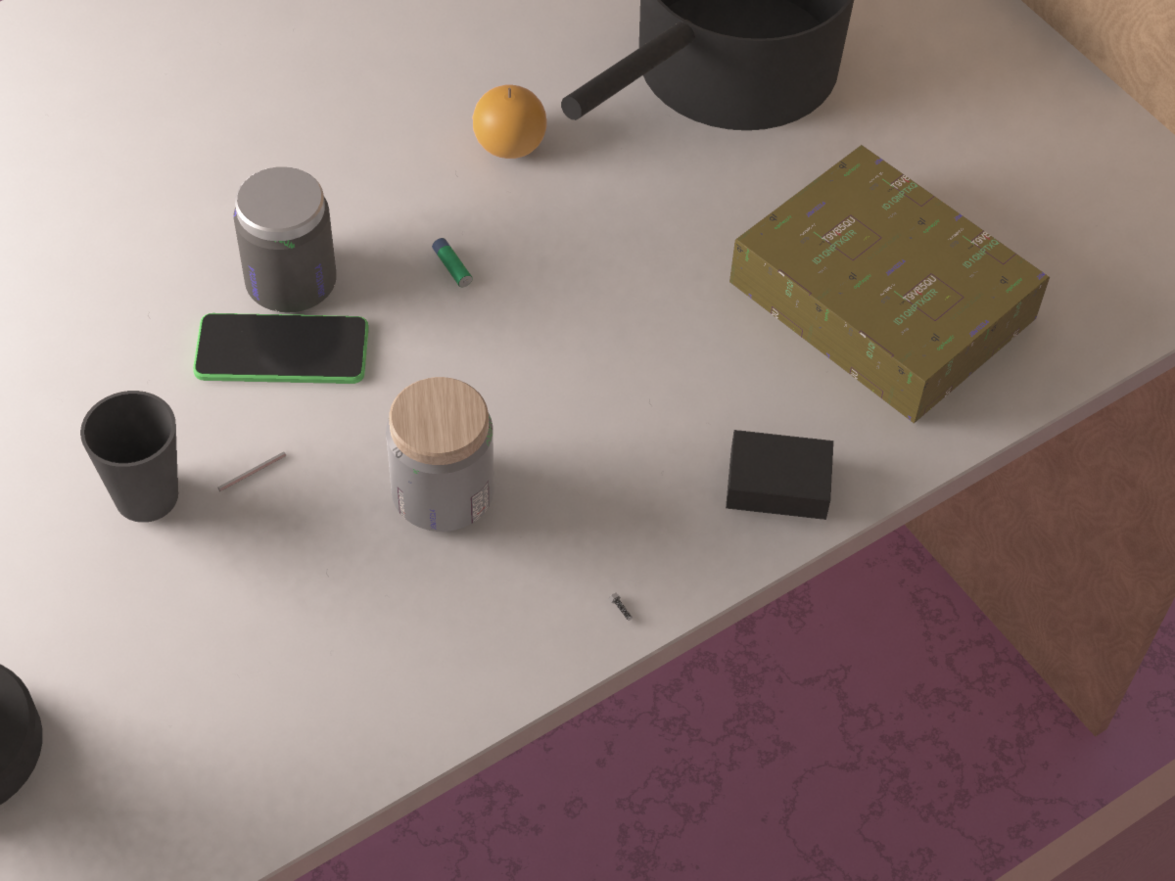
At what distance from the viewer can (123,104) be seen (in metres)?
1.858

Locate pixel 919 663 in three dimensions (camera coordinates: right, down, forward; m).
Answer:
(0.428, 0.287, 2.562)

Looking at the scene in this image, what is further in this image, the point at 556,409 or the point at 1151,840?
the point at 556,409

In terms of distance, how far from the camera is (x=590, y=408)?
5.468 ft

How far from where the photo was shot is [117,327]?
1.703 m

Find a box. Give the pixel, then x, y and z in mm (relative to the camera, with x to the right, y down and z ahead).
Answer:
(779, 475), at (155, 28, 1597)

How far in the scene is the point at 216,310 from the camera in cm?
171.7

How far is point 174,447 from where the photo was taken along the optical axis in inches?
60.60

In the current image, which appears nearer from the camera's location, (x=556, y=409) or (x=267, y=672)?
(x=267, y=672)

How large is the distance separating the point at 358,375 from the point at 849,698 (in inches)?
42.40

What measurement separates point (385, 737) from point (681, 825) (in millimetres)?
1005

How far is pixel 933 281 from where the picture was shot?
1.683m

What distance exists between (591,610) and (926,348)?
0.357m

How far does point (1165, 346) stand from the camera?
1724 millimetres

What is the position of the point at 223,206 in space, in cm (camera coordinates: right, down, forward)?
(-32.7, -21.1, 178.8)

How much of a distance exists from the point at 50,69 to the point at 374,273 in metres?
0.405

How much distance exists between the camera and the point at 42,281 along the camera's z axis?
173.0cm

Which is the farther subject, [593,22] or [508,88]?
[593,22]
